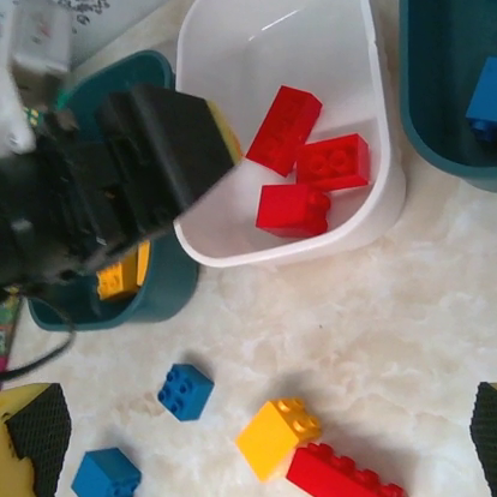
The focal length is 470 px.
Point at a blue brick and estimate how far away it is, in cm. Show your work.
Location: (107, 480)
Edge pixels: (75, 479), (141, 479)
Span in the image = 141 − 75 = 66 px
Actual span ≈ 5.3 cm
Distance = focal length × actual span / span in the image = 470 × 5.3 / 66 = 37.7 cm
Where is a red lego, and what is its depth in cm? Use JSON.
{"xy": [331, 478], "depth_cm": 26.6}
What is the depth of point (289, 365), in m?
0.333
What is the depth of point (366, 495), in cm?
25.3
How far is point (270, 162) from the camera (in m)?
0.359
